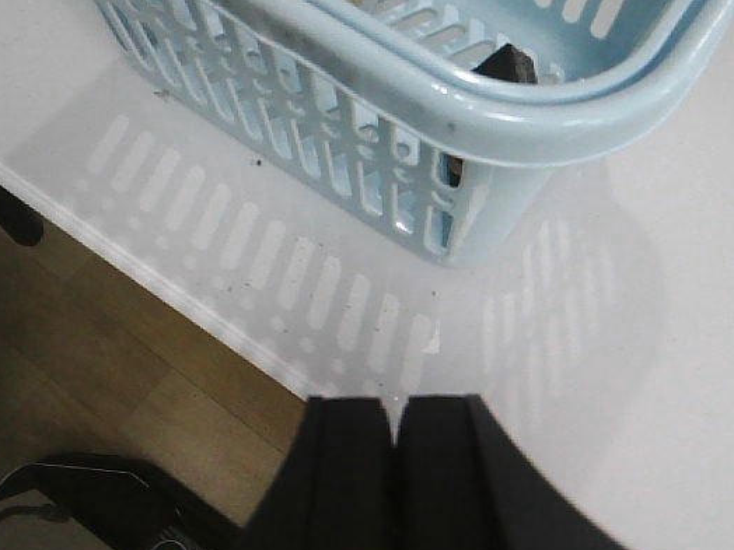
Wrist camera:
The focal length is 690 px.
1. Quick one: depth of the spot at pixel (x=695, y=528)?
approximately 0.326 metres
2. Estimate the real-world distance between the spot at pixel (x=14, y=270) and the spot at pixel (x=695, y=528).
approximately 1.197 metres
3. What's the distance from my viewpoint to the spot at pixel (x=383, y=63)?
approximately 0.195 metres
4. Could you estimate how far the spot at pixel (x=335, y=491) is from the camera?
approximately 0.088 metres
